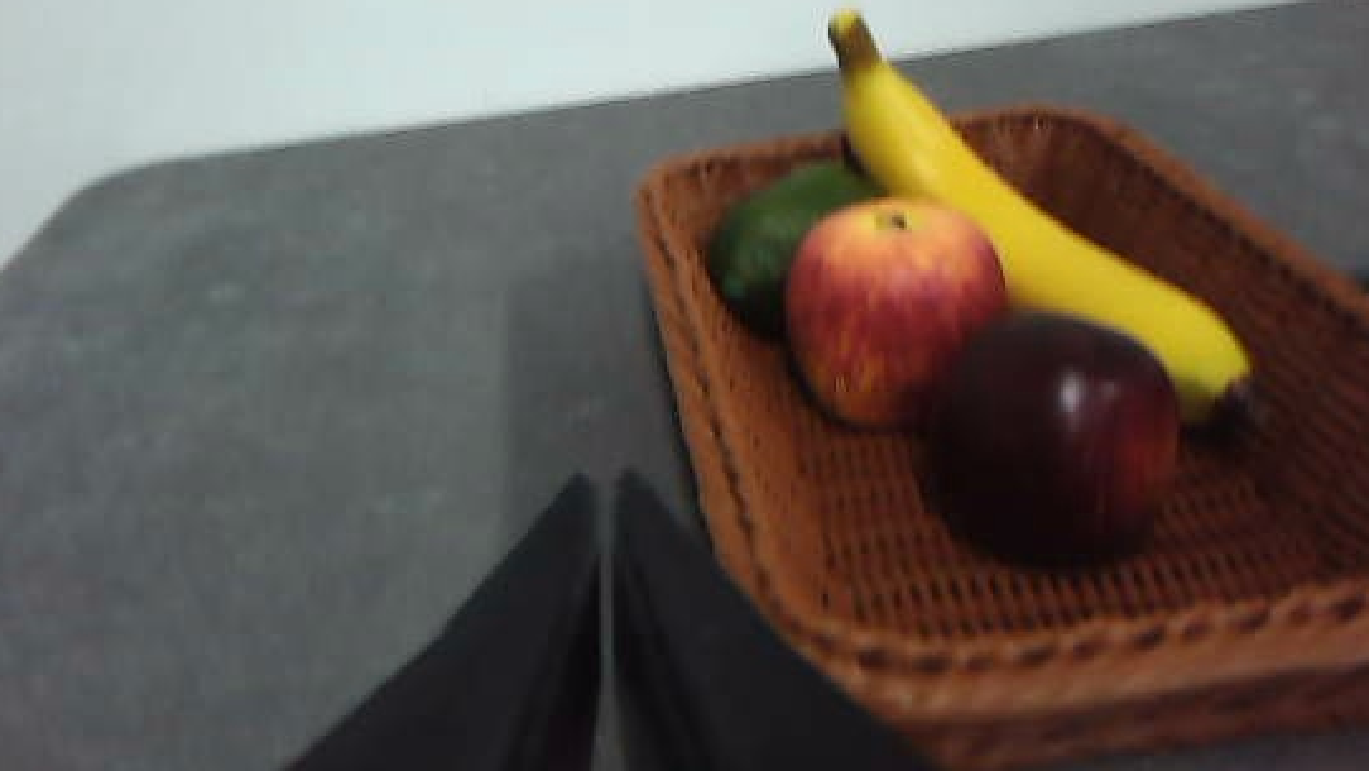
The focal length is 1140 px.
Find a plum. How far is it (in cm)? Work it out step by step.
Location: (1057, 436)
Edge pixels: (1016, 559), (1088, 325)
Span in the image = √((1088 − 1016)² + (559 − 325)²) = 245 px
Real span ≈ 6.5 cm
Distance from the camera = focal length × real span / span in the image = 1140 × 6.5 / 245 = 30.2 cm
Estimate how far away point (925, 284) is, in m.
0.34
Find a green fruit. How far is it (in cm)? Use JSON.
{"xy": [776, 233], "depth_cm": 41.0}
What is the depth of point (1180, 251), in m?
0.39
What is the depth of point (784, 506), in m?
0.32
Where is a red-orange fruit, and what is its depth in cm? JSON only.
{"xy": [895, 309], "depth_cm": 34.1}
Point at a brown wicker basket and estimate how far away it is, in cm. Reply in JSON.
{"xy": [842, 575], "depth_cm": 31.6}
